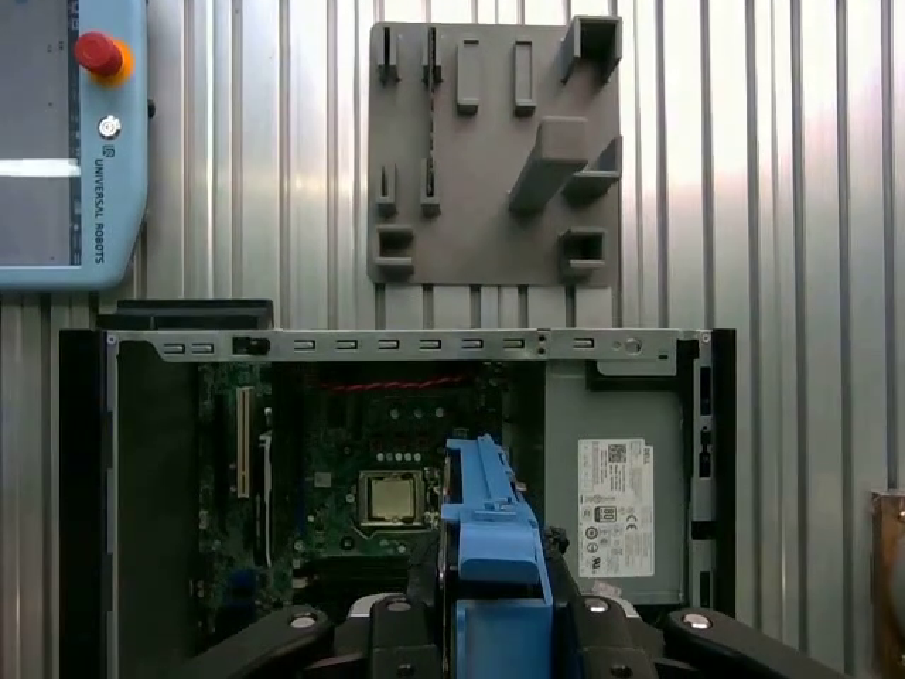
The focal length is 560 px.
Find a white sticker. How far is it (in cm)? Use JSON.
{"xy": [615, 501], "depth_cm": 31.2}
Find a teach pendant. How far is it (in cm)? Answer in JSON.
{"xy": [71, 142], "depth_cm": 42.7}
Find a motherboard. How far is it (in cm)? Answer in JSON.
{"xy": [389, 488], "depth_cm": 44.5}
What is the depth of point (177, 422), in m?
0.40
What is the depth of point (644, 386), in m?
0.31
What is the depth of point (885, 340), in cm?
47.4
